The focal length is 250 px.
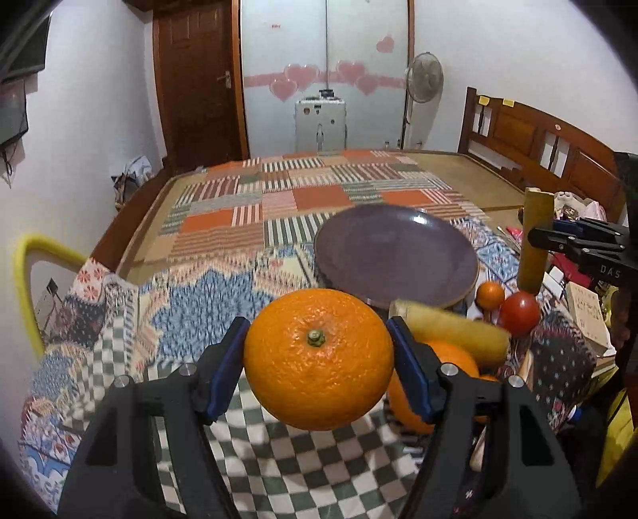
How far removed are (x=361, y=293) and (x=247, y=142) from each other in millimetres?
1990

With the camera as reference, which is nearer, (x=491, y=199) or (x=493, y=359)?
(x=493, y=359)

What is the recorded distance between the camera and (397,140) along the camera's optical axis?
2.100 meters

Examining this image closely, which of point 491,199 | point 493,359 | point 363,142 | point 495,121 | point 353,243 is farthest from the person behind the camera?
point 363,142

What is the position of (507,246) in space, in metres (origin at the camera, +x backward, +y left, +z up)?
(-0.305, -0.295, 0.018)

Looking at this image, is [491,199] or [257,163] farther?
[257,163]

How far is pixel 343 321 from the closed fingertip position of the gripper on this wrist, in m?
0.041

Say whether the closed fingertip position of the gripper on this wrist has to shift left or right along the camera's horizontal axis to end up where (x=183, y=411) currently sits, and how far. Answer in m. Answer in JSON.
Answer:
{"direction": "left", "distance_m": 0.039}

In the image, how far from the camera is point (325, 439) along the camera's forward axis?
0.139 metres

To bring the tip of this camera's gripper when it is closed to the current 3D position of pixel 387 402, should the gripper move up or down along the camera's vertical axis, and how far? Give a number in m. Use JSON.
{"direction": "down", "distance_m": 0.075}

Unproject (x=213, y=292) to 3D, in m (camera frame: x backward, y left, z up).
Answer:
(-0.257, 0.120, -0.039)

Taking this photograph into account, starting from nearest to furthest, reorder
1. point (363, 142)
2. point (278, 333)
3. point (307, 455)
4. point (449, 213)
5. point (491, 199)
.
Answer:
point (278, 333)
point (307, 455)
point (449, 213)
point (491, 199)
point (363, 142)

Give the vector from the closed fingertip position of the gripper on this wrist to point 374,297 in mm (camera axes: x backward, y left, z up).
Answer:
(-91, -50, -2)

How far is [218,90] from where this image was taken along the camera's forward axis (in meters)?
1.900

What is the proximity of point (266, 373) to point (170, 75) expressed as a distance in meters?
2.877

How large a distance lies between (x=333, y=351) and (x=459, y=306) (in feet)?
0.670

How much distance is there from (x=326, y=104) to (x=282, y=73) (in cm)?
54.6

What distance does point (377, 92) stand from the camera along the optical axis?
1.777m

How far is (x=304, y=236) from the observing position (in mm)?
653

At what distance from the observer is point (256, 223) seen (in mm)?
708

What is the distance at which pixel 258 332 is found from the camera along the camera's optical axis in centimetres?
9.3

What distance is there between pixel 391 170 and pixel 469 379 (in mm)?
1116

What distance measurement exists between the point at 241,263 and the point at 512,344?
0.325 m

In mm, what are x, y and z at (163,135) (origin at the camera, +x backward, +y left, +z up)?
(-2012, 1693, 1312)

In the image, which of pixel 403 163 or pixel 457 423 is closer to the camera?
pixel 457 423

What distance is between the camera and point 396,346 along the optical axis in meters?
0.096

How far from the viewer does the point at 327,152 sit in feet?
4.094
